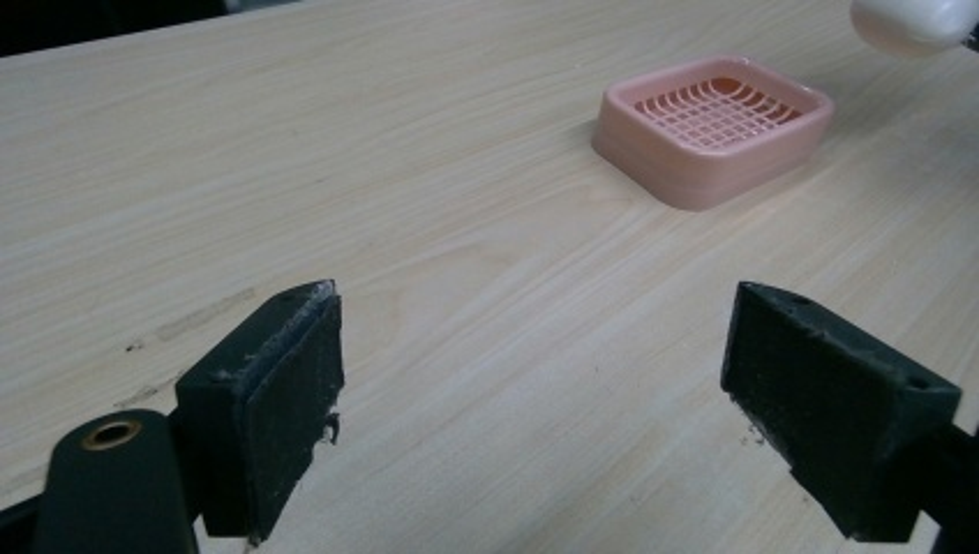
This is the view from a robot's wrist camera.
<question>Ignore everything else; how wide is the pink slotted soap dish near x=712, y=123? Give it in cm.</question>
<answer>~13.2 centimetres.</answer>
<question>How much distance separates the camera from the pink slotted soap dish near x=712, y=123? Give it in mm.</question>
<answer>~298 millimetres.</answer>
